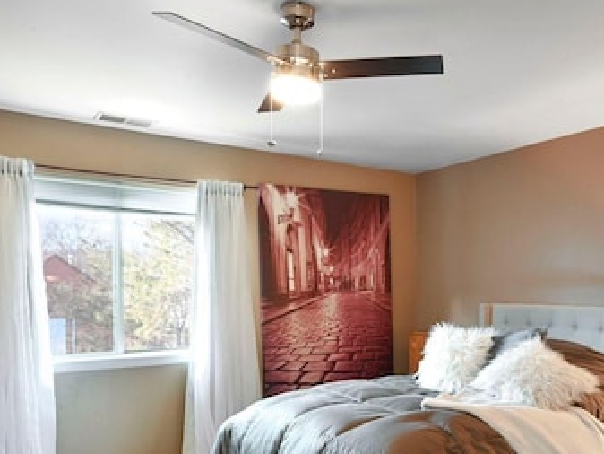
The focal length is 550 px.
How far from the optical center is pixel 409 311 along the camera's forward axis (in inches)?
206

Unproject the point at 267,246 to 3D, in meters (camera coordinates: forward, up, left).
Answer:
(4.59, -0.18, 0.25)

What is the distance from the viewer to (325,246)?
190 inches

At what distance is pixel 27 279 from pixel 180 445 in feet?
5.10

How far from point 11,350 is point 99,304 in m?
0.65

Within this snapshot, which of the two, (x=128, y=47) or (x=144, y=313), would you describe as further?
(x=144, y=313)

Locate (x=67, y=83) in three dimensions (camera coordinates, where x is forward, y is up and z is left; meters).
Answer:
(3.39, 0.74, 1.22)

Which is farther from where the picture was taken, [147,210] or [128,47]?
[147,210]

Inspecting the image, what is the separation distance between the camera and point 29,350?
3742 millimetres

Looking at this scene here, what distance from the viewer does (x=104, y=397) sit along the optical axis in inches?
159

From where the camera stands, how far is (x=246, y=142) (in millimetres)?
4497

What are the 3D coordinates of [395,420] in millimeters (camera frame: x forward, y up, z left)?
(2251, -837, -400)

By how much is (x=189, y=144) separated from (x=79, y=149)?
2.39 ft

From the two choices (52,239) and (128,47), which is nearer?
(128,47)

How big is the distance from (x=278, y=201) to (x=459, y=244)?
5.37 ft

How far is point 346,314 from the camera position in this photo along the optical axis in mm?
4831

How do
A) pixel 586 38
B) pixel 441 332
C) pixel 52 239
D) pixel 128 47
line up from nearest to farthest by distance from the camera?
pixel 586 38 < pixel 128 47 < pixel 441 332 < pixel 52 239

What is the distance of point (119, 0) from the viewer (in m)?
2.43

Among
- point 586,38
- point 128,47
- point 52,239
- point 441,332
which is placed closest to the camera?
point 586,38

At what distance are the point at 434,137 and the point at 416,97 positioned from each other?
0.89 meters

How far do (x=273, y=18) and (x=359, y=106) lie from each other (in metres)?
1.16

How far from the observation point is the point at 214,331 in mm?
4241

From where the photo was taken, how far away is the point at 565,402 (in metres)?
2.43
